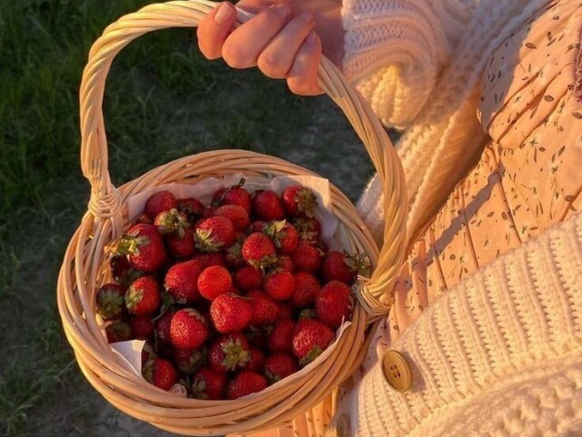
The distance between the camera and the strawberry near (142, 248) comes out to 0.76 m.
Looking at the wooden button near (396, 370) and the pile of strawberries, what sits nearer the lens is the wooden button.
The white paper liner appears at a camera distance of 0.83 m.
